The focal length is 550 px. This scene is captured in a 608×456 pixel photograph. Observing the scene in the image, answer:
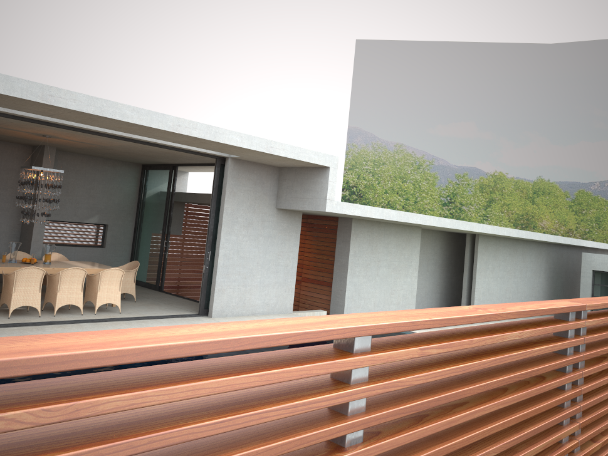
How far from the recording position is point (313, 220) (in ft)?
51.2

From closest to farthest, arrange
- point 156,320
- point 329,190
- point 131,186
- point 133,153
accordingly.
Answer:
point 156,320, point 329,190, point 133,153, point 131,186

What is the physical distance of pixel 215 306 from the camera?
1136 cm

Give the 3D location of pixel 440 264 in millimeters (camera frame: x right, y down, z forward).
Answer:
(5017, 1328, 20510)

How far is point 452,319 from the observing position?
6.31 ft

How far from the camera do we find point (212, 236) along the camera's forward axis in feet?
37.4

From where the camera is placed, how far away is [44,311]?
10.1m

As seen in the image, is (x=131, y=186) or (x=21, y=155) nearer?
(x=21, y=155)

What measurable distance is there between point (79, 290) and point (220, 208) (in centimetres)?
306

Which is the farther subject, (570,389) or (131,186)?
(131,186)

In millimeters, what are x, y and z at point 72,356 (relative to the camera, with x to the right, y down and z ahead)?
(-398, 219, 973)

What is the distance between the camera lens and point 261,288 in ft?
40.0

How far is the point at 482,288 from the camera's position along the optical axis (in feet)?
64.8

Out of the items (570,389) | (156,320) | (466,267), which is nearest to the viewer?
(570,389)

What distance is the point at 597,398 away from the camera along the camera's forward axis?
313 centimetres

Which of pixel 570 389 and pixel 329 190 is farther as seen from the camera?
pixel 329 190

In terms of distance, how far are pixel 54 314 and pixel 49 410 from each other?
31.8 feet

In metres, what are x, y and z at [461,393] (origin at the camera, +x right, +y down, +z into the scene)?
(0.55, 0.57, 1.99)

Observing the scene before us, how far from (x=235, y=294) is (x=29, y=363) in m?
10.9

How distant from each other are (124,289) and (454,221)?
862 cm

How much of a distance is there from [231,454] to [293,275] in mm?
11636

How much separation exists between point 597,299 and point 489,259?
57.2 ft

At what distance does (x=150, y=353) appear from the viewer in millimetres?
1083
